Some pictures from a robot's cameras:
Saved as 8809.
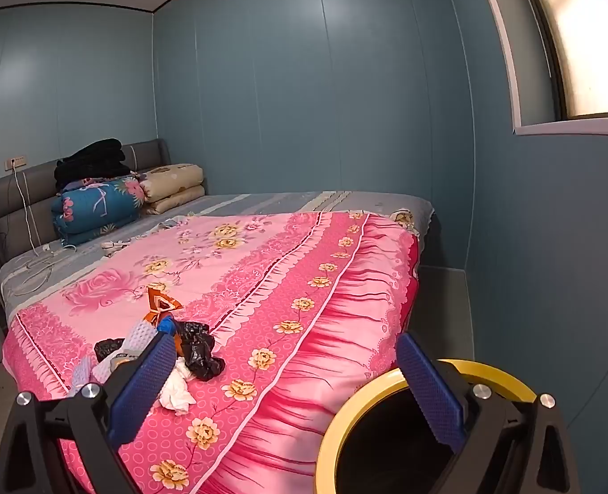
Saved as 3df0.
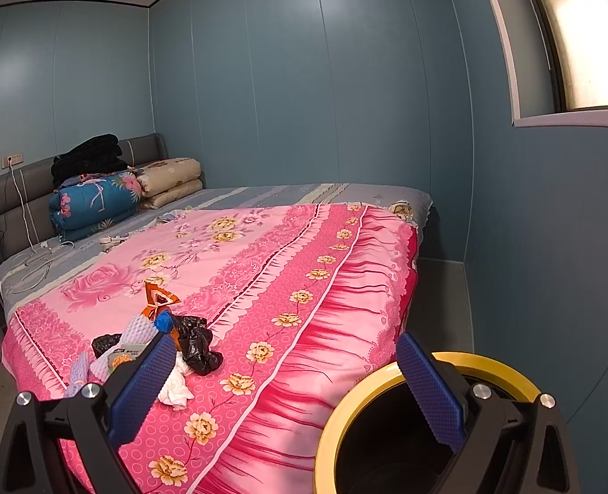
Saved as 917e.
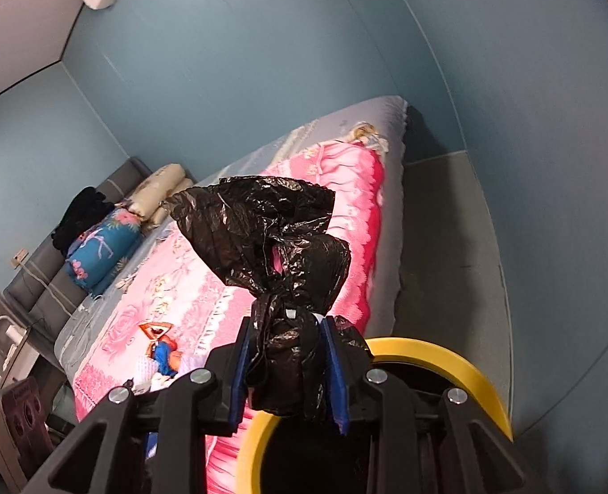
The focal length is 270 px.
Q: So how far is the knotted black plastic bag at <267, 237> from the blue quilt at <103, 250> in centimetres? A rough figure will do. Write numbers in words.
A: one hundred eighty-one centimetres
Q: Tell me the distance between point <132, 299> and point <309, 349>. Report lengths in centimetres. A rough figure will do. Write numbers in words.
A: one hundred seventeen centimetres
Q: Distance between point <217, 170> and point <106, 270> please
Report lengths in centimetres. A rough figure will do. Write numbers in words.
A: one hundred eighteen centimetres
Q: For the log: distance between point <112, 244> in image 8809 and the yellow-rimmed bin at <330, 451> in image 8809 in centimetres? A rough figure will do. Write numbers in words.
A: one hundred twenty centimetres
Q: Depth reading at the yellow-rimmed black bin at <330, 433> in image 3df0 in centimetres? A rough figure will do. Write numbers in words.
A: twenty-two centimetres
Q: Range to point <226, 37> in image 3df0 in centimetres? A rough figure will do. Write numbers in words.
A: one hundred sixty-four centimetres
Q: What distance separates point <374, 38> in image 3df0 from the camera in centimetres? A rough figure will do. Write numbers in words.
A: one hundred twenty-eight centimetres
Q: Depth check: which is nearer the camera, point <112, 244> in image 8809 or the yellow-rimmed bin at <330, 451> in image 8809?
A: the yellow-rimmed bin at <330, 451> in image 8809
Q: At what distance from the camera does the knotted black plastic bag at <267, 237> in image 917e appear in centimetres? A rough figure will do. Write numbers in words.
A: twelve centimetres
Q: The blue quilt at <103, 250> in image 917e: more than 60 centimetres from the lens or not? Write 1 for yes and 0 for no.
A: 1
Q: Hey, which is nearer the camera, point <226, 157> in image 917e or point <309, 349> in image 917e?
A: point <309, 349> in image 917e
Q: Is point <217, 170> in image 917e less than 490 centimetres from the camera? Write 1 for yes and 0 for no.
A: 1
